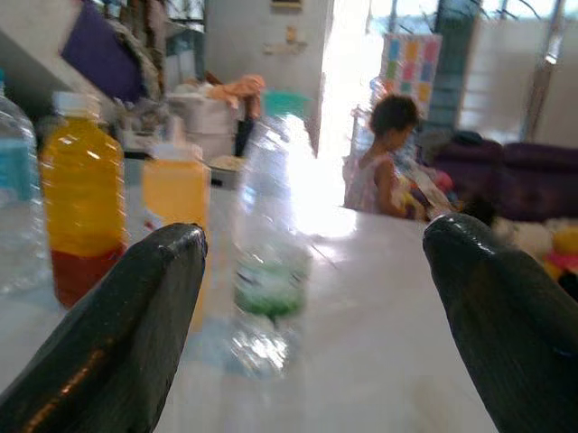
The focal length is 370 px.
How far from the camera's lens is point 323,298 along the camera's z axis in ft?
1.327

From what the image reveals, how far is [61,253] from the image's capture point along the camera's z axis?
1.045ft

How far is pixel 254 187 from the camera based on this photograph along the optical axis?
24.8cm

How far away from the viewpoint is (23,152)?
1.173ft

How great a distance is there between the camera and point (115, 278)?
0.066 meters

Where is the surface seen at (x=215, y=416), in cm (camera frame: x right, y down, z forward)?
(-4.9, 13.6, 24.0)

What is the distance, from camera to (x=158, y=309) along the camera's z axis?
67 millimetres

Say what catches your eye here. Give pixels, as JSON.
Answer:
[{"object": "clear green-capped bottle", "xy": [271, 262]}]

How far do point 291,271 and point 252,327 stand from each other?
0.175ft

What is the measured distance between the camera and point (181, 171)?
279mm

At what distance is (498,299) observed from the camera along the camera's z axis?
68 mm

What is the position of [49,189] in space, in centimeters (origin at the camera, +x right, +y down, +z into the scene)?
(-20.1, -1.9, 30.3)

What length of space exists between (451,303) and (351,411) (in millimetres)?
204

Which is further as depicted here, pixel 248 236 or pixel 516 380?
pixel 248 236

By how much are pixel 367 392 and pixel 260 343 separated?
8.9cm

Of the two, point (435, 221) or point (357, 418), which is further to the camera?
point (357, 418)

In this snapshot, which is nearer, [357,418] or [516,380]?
[516,380]
